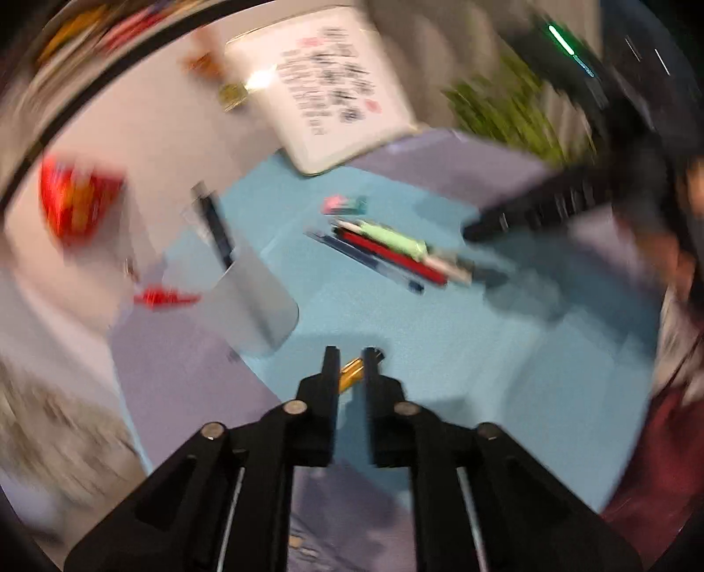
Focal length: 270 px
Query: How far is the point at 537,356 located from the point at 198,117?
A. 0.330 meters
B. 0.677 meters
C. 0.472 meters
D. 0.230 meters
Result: B
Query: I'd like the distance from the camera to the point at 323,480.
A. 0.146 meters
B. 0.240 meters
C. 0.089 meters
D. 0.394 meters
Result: A
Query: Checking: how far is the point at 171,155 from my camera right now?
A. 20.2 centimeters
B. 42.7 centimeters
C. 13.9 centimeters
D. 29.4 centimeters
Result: B
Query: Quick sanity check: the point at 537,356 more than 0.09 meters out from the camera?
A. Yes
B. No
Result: A
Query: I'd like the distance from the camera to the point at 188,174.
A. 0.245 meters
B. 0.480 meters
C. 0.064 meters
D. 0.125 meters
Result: B
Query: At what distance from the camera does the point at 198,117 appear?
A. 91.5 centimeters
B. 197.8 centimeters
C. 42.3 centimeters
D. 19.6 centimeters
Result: C
